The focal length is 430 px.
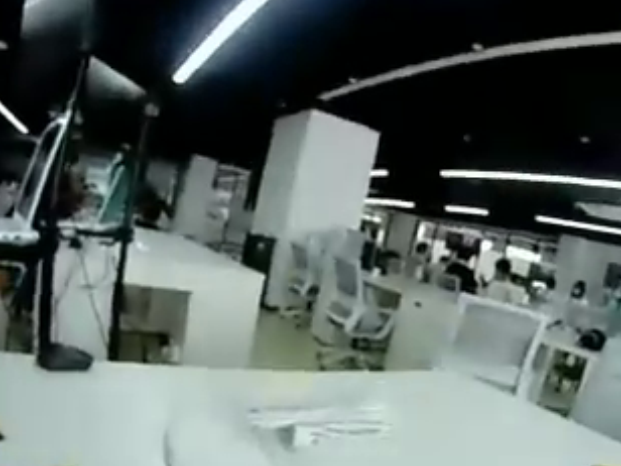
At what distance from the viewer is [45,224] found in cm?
72.6

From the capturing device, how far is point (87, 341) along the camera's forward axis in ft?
6.066

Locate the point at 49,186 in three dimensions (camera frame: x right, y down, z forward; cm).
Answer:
(-50.1, -10.5, 71.0)

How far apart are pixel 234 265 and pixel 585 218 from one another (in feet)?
12.380

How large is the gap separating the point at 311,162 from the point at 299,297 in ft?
4.727

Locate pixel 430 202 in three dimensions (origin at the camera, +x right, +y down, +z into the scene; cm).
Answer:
(144.3, -38.8, 502.8)

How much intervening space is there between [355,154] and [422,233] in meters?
1.180

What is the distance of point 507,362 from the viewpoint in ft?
5.686

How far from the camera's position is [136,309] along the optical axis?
228.1cm

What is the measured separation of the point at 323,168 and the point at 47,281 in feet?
12.755

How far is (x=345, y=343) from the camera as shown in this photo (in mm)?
3270

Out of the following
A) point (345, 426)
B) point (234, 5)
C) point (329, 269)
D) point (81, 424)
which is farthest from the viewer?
point (329, 269)

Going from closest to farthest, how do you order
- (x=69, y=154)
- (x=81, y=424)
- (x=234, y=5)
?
(x=81, y=424), (x=69, y=154), (x=234, y=5)

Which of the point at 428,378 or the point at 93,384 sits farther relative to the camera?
the point at 428,378

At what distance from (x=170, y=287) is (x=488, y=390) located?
1.589 metres

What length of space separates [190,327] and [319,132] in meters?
3.007

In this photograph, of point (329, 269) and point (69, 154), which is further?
point (329, 269)

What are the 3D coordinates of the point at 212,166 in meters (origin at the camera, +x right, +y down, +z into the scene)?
(-1.239, -0.863, 5.294)

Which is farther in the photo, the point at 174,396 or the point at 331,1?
the point at 331,1

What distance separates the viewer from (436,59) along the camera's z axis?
3213 mm

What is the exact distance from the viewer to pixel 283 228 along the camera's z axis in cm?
454.5

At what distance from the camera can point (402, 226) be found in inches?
197.11

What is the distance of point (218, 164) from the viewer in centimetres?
533.6
